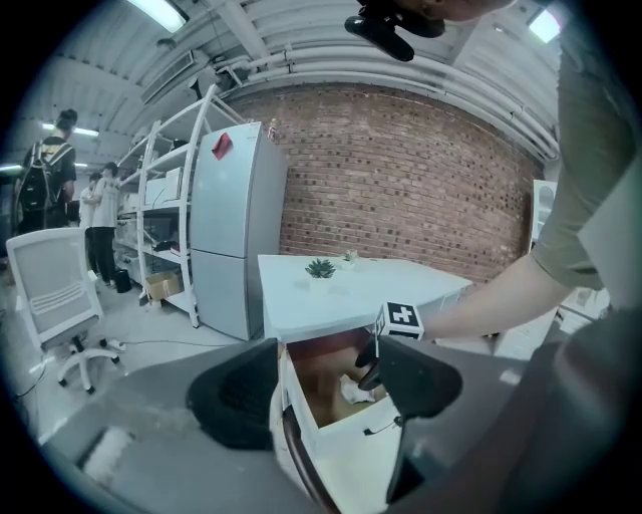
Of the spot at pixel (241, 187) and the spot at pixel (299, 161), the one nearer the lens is the spot at pixel (241, 187).
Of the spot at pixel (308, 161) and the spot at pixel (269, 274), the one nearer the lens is the spot at pixel (269, 274).
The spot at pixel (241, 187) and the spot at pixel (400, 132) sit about 138.3 centimetres from each other.
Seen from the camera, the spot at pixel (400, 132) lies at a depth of 102.0 centimetres.
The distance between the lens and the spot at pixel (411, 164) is 107.1 centimetres.
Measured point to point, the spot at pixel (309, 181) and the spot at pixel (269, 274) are 107.0 centimetres apart.
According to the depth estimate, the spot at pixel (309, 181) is 123.7 centimetres from the camera.
